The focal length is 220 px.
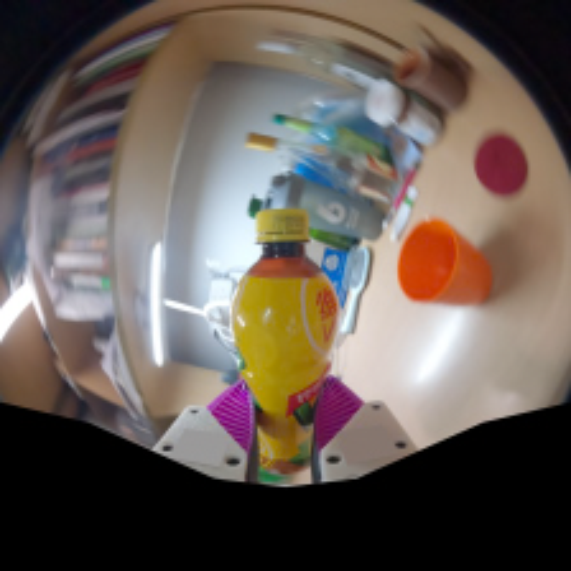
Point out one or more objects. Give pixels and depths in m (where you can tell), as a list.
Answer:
- orange cup (444, 261): 0.193 m
- yellow plastic bottle (284, 319)
- pale table (485, 345)

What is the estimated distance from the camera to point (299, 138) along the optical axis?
338 mm

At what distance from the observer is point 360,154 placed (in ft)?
1.08

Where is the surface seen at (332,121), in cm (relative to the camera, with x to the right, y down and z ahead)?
(8.6, -30.5, 32.6)

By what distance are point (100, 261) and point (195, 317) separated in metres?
0.49

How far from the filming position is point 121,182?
24.6cm

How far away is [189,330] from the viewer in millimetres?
785

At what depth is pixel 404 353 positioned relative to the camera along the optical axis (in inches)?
10.65

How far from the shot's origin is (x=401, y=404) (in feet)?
0.79

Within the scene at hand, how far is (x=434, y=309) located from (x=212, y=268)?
0.62 meters

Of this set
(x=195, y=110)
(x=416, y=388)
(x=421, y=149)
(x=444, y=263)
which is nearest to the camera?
(x=444, y=263)

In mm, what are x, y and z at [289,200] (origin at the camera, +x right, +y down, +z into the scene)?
(4, -133, 335)

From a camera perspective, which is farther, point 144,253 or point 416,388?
point 144,253

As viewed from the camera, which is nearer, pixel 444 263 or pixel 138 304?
pixel 444 263

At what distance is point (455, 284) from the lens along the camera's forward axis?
0.422 feet

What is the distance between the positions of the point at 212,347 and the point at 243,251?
0.42 m

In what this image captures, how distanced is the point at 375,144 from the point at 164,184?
0.46 metres

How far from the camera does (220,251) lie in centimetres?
65.5
